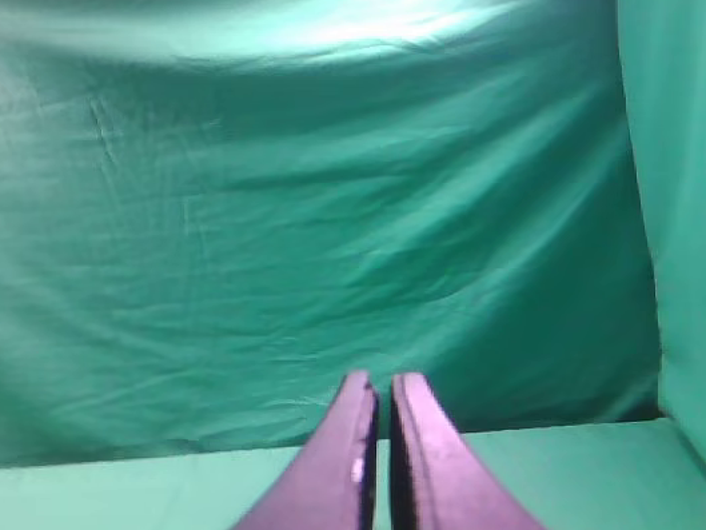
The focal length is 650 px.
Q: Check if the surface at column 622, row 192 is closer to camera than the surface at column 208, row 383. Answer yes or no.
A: yes
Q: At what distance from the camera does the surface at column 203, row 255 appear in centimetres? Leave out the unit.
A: 75.9
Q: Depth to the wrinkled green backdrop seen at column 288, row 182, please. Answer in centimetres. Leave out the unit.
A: 71.1
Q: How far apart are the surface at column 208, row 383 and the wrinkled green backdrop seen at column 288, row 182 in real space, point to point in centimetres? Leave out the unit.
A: 27.4
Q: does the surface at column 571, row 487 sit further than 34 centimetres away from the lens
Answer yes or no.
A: yes
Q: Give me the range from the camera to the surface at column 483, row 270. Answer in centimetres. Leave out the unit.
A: 70.5
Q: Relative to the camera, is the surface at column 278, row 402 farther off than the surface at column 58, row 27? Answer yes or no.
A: yes
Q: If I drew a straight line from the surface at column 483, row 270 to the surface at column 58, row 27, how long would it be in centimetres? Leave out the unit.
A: 51.9
